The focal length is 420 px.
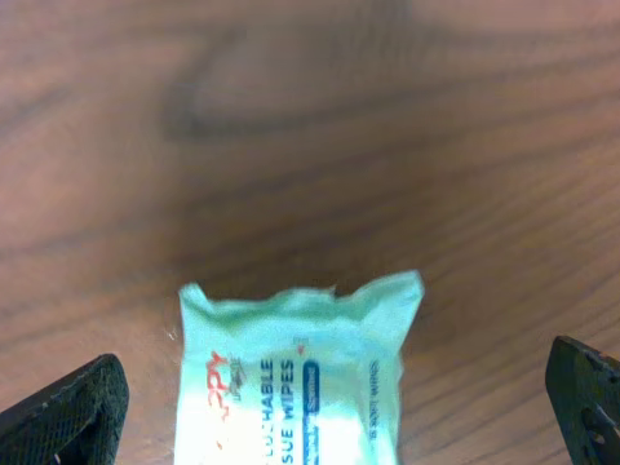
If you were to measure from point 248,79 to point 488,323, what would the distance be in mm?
137

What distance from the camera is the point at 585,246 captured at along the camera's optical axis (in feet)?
0.540

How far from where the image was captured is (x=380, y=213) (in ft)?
0.542

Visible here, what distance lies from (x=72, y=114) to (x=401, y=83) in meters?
0.134

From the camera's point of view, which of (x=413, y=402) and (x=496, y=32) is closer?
(x=413, y=402)

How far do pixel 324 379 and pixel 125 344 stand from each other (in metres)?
0.075

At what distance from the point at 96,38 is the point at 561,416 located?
8.05 inches

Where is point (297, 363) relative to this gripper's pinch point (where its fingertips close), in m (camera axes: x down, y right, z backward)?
(0.010, -0.007, -0.048)

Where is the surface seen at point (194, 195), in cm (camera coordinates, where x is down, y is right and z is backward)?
(-1.4, -4.5, -16.6)

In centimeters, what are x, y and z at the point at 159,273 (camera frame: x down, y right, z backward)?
(1.5, -5.7, -16.2)

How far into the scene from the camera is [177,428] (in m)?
0.148

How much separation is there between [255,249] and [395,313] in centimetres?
5.8

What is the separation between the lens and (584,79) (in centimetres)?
17.5

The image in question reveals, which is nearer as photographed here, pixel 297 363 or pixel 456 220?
pixel 297 363

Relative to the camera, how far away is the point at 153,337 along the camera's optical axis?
0.158 metres

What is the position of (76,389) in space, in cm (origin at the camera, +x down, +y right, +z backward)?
(2.9, -4.3, -7.8)

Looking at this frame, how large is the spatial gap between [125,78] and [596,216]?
0.200 m

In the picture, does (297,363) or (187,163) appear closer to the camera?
(297,363)

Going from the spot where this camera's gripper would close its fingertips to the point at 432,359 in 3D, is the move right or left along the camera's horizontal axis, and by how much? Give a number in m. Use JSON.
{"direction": "right", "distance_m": 0.043}

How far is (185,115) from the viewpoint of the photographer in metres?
0.170

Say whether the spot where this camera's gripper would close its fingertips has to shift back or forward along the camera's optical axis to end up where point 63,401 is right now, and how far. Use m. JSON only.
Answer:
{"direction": "back", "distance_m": 0.020}

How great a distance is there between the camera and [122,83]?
17.2 cm

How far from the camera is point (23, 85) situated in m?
0.170

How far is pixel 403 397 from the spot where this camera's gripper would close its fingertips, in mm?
74

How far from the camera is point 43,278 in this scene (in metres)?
0.161
